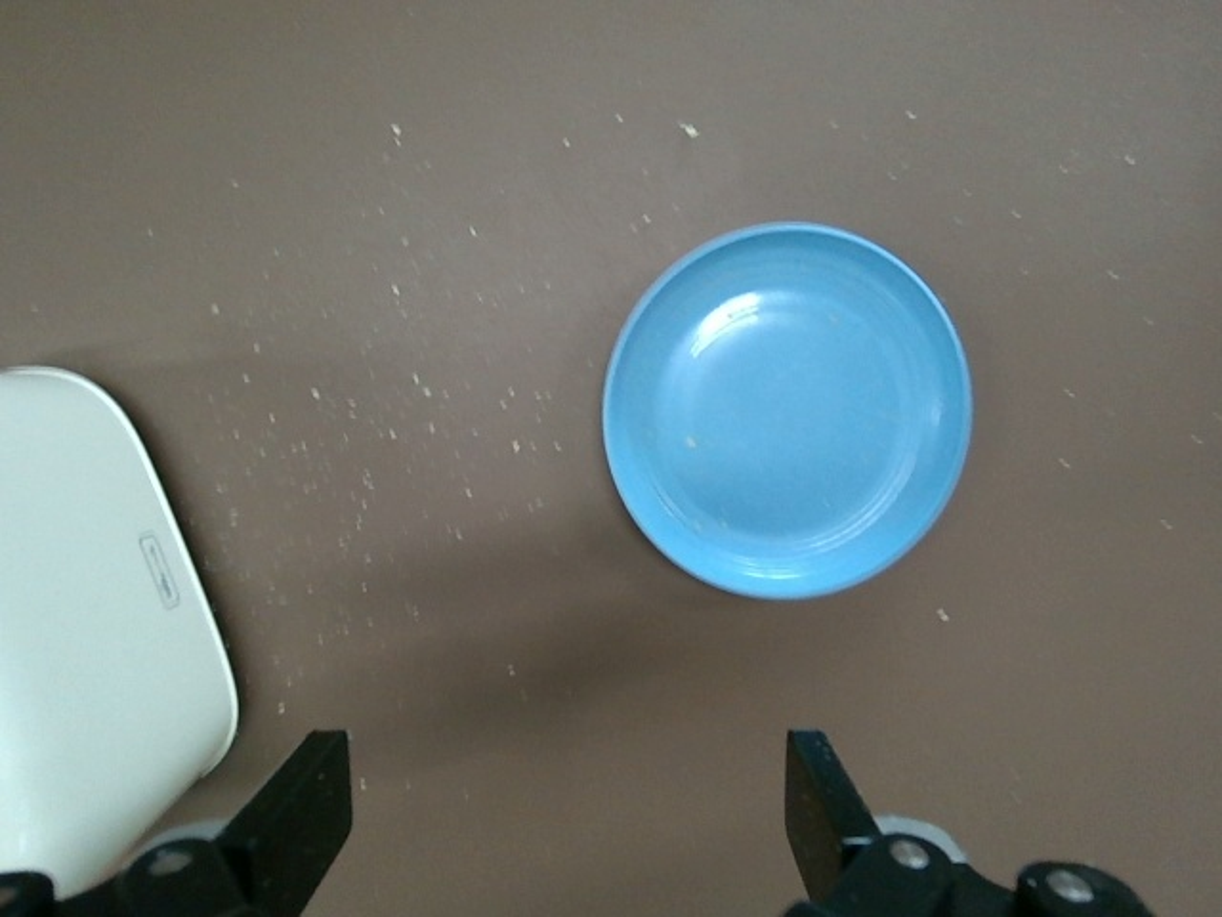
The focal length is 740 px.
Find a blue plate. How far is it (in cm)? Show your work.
Pixel: (789, 409)
Opposite edges: (787, 224), (787, 598)
Size in pixels = 598 - 224 = 374 px
Physical size: about 19.9 cm
Distance from the camera = focal length * physical size / size in pixels = 740 * 19.9 / 374 = 39.4 cm
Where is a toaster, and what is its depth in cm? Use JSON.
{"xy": [98, 614], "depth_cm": 30.8}
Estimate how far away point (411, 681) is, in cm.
42.0
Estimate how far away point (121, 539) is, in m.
0.339
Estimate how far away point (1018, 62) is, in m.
0.402
